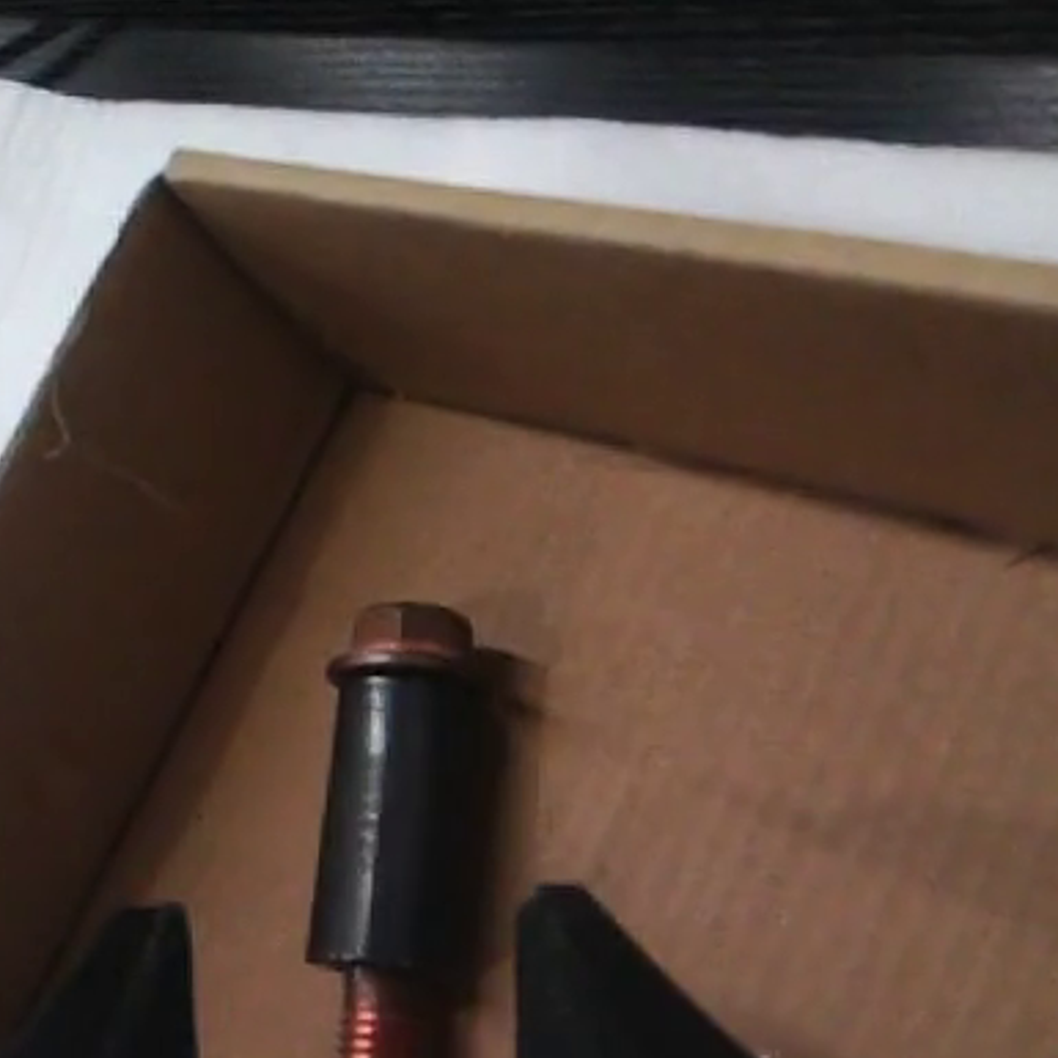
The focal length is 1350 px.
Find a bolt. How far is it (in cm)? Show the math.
Position in the image: (388, 932)
Endpoints: (312, 930), (460, 942)
Size in the image = sqrt((460 - 312)**2 + (942 - 930)**2) = 148 px
Actual size ~ 1.7 cm
Distance = focal length * actual size / size in the image = 1350 * 1.7 / 148 = 15.5 cm
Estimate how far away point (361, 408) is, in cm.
20.7
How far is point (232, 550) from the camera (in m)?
0.200
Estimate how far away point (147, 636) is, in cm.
19.4
